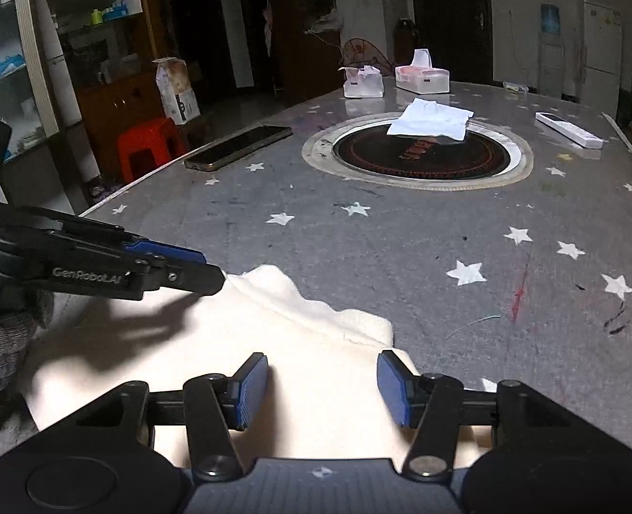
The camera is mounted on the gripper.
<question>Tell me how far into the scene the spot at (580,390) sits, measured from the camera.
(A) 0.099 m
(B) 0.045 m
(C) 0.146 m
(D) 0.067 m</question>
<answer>(C) 0.146 m</answer>
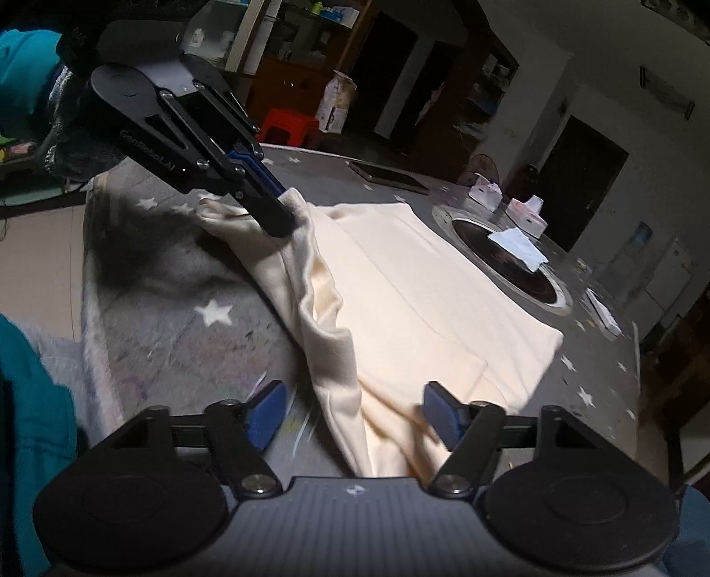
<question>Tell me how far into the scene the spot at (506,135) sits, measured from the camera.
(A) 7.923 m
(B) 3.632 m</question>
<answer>(B) 3.632 m</answer>
